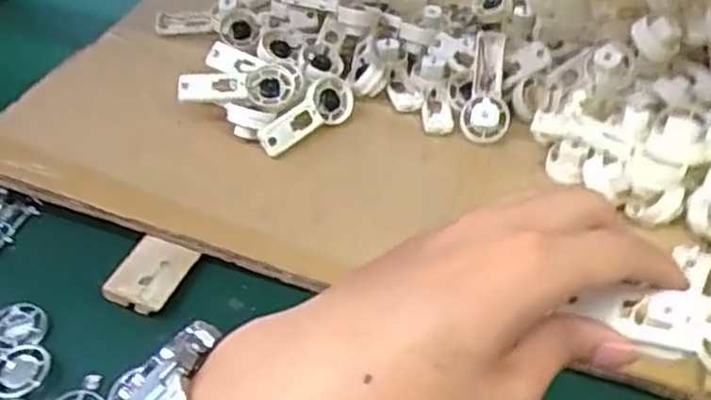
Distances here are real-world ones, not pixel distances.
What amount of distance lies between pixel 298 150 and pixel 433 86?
0.143m

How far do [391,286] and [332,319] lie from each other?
0.024m

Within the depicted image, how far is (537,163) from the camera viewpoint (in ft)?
1.925

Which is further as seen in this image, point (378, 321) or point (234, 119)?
point (234, 119)

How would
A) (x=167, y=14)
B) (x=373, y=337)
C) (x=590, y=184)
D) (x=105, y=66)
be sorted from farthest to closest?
(x=167, y=14), (x=105, y=66), (x=590, y=184), (x=373, y=337)

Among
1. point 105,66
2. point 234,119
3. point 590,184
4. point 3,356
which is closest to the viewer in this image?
point 3,356

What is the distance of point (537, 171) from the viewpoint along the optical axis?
0.581 metres

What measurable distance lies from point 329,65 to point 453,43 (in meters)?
0.119

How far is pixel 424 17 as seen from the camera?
70.8 cm

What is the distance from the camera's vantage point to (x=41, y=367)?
1.544 feet

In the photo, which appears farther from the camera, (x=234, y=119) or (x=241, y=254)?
(x=234, y=119)

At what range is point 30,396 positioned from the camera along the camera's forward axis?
45.7cm

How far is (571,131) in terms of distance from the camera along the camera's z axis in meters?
0.542

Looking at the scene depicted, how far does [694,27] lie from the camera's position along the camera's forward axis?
58.5 cm

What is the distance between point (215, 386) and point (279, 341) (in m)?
0.027

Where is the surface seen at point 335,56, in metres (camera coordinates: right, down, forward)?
(-0.019, -0.131, 0.660)

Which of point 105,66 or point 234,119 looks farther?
point 105,66

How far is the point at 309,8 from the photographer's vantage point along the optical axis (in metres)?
0.691

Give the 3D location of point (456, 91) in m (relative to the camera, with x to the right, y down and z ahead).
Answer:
(0.088, -0.094, 0.630)

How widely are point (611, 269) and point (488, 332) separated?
54 millimetres

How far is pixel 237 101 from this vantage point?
59.6 centimetres

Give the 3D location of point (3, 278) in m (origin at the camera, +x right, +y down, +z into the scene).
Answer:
(-0.266, 0.059, 0.546)

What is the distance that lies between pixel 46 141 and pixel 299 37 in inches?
9.37
